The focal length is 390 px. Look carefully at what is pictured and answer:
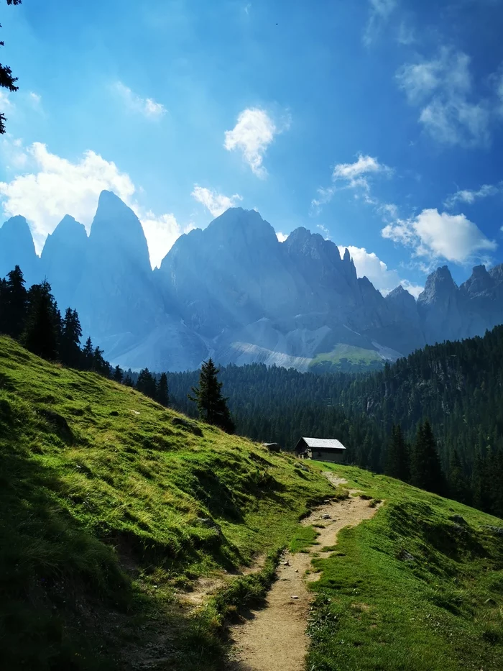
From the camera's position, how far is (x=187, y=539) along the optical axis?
14523mm

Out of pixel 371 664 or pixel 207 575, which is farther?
pixel 207 575

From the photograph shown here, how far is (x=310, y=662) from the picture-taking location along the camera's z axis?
31.1 ft

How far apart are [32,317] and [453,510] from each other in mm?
60476

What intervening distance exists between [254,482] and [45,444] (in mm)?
14760

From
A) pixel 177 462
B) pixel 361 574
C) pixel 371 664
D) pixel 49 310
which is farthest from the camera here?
pixel 49 310

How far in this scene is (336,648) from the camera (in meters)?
10.2

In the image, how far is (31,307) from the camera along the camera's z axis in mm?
69062

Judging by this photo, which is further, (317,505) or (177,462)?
(317,505)

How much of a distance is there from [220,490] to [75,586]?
13.6m

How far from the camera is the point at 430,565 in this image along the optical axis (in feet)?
72.0

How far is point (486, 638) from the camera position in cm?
1298

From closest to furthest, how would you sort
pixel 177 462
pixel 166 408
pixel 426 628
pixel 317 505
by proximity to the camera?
pixel 426 628, pixel 177 462, pixel 317 505, pixel 166 408

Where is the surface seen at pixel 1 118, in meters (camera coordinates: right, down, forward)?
(-8.48, -7.37, 13.12)

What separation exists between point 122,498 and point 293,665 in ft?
27.9

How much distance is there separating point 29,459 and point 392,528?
2207 centimetres

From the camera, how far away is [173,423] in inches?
1272

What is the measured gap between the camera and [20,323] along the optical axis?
246 feet

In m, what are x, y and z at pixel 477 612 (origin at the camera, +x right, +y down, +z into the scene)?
(9.79, 11.99, 16.73)

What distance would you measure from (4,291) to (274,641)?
86.1 m

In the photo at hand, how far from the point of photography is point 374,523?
24672 millimetres

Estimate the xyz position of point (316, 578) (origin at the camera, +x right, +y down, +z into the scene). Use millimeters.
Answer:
(2570, 9598, 15258)
